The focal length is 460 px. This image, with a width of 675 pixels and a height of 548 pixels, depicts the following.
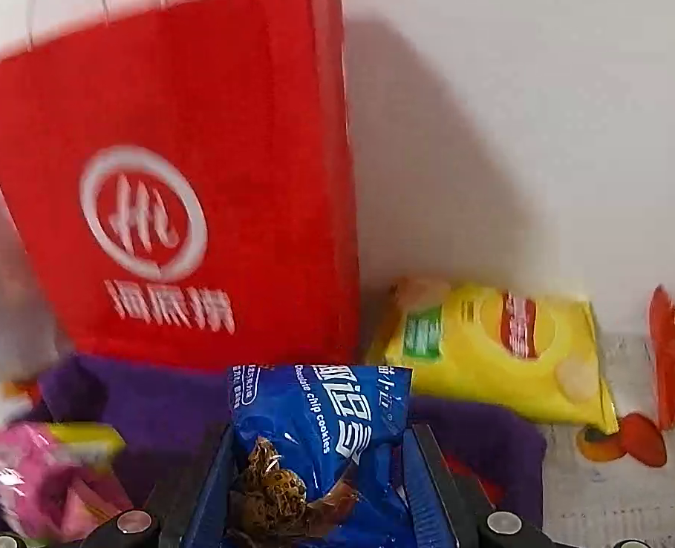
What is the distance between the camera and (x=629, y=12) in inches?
8.79

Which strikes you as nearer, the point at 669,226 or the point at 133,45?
the point at 133,45

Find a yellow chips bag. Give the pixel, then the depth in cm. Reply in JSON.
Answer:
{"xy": [497, 357], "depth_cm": 29.6}

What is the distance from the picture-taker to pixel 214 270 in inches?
10.01

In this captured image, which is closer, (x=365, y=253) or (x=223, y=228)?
(x=223, y=228)

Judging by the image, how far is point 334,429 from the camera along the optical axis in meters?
0.107

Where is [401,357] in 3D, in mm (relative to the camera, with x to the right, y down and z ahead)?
(43, 55, 298)

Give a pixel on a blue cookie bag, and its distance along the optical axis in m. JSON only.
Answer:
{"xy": [326, 446], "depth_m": 0.105}

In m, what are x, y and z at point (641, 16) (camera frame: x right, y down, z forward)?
(0.206, -0.181, 0.222)

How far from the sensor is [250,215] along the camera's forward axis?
8.95 inches

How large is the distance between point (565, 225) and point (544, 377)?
0.121 m

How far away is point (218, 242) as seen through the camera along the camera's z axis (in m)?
0.242

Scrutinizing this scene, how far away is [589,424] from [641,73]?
25.2cm

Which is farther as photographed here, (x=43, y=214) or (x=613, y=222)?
(x=613, y=222)

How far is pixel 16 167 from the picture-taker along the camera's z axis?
229mm

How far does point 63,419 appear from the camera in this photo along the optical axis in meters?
0.278

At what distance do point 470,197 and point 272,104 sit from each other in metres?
0.188

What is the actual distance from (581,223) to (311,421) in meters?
0.302

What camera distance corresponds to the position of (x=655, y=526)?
0.212m
